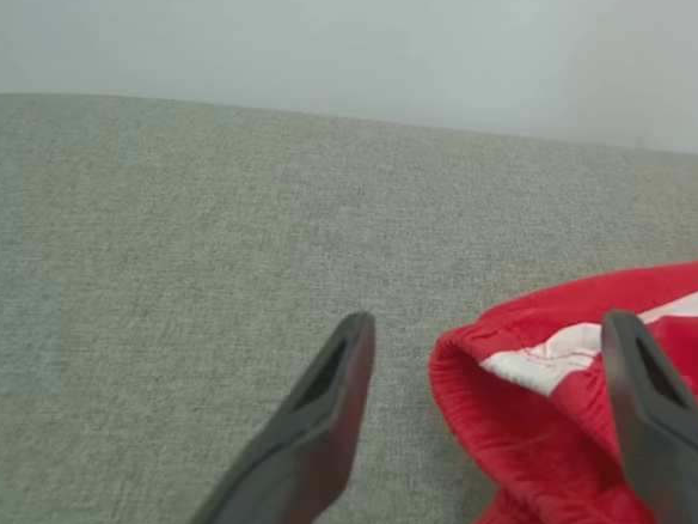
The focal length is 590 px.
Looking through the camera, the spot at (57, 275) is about 19.9 centimeters away.
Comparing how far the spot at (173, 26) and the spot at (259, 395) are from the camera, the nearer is the spot at (259, 395).
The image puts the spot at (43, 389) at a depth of 16.6 centimeters.
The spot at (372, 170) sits 25.3 centimeters from the camera.
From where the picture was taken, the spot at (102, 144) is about 26.3 centimeters away.
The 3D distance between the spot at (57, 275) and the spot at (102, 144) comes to 8.4 centimeters.
